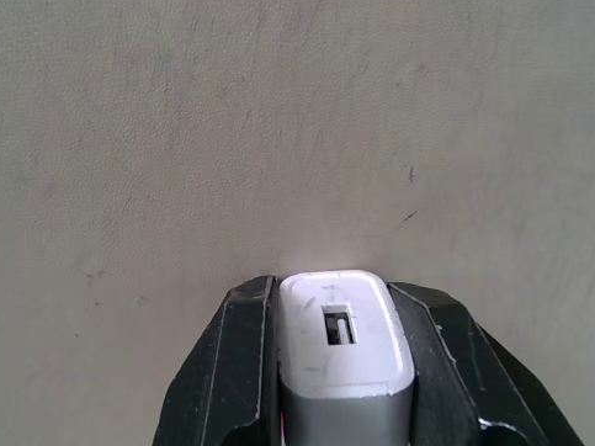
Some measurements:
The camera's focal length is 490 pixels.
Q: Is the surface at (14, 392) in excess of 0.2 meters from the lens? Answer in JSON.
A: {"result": false}
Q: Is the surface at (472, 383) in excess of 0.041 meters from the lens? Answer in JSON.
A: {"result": true}
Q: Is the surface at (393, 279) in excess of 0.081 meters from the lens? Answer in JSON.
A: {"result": true}
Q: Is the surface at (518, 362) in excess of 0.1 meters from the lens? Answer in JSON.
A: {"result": false}
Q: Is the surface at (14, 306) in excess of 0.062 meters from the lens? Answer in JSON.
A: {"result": true}
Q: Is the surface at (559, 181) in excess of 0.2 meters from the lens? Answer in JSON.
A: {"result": false}
